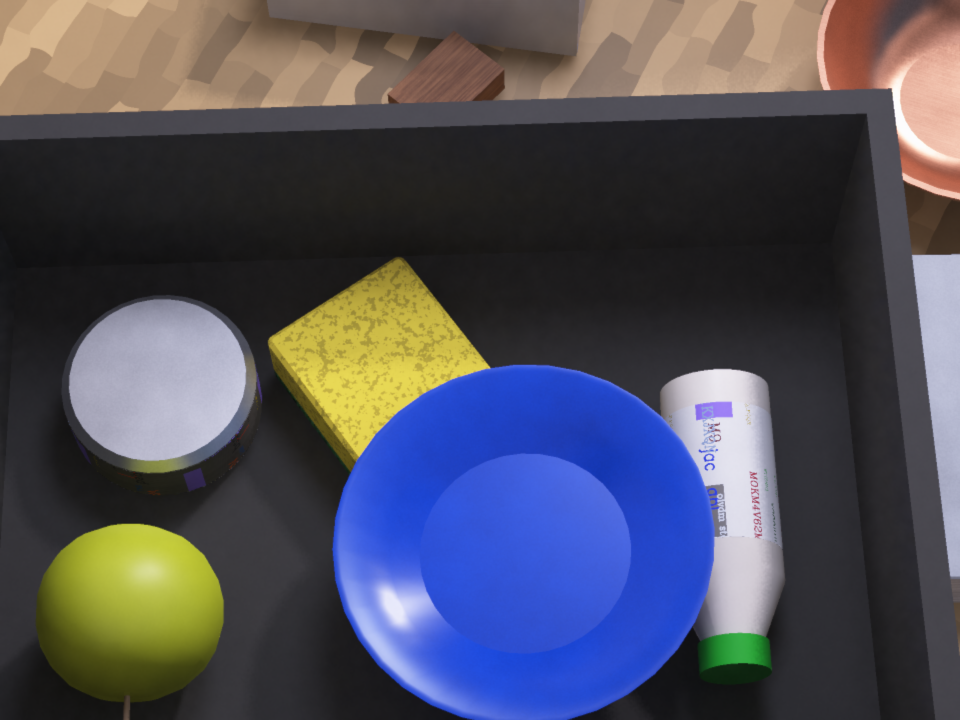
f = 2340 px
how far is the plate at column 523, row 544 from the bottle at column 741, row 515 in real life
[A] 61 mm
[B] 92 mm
B
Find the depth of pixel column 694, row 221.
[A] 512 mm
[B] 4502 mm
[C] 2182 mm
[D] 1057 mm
D
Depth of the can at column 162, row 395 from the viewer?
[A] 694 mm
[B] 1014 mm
B
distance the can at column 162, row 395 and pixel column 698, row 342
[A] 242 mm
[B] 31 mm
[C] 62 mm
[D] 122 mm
A
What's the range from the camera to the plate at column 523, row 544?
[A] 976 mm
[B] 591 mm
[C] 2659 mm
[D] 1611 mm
A
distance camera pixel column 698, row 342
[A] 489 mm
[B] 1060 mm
B
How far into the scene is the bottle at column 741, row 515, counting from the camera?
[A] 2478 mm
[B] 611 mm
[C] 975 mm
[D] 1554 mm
C
